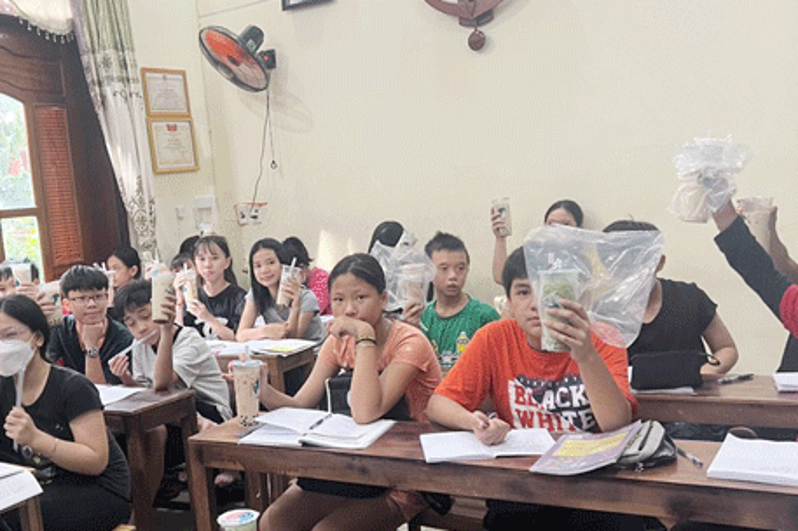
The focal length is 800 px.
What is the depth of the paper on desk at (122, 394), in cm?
296.1
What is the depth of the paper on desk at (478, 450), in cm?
188.0
